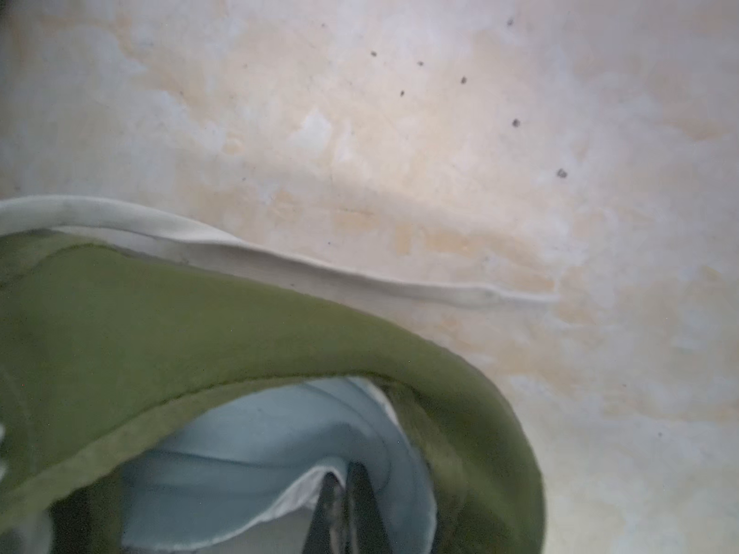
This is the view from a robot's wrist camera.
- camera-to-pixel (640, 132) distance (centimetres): 11.4
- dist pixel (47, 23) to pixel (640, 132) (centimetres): 22.6
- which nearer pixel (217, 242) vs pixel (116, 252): pixel (116, 252)
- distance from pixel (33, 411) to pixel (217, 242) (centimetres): 6.7
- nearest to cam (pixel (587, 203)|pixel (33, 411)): pixel (33, 411)
